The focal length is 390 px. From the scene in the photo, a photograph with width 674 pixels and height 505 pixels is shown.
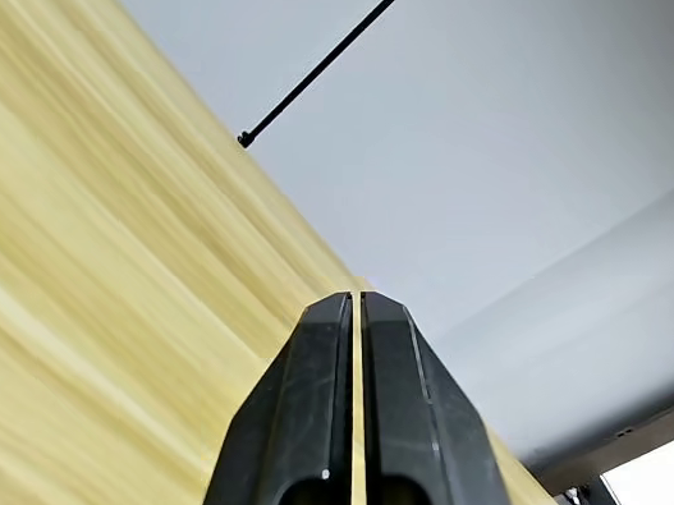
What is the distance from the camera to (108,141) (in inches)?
16.83

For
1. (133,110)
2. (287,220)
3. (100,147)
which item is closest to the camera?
(100,147)

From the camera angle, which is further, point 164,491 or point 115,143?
point 115,143

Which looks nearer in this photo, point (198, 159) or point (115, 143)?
point (115, 143)

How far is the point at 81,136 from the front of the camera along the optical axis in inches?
15.63

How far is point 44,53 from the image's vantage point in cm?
43.3

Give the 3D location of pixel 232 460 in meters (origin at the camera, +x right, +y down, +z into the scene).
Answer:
(-0.015, 0.031, 0.056)

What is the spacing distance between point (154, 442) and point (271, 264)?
0.999ft

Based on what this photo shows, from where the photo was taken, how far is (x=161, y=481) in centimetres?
24.2

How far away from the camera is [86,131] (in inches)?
16.13

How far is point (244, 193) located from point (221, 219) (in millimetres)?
114

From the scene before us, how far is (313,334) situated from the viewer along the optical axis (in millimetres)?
75

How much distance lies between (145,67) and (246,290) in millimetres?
396

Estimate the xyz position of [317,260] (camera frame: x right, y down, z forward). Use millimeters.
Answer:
(-33, 14, 679)

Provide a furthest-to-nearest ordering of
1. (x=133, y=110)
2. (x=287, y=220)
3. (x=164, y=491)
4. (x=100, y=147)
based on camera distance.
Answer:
(x=287, y=220) > (x=133, y=110) > (x=100, y=147) > (x=164, y=491)

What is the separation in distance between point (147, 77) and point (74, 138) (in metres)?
0.250

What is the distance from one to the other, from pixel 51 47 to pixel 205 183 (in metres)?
0.203

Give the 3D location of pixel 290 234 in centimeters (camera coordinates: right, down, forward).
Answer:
(-7.6, -2.9, 65.4)

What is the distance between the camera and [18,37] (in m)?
0.414

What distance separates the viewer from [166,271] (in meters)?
0.368

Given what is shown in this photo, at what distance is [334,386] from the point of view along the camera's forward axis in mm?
64
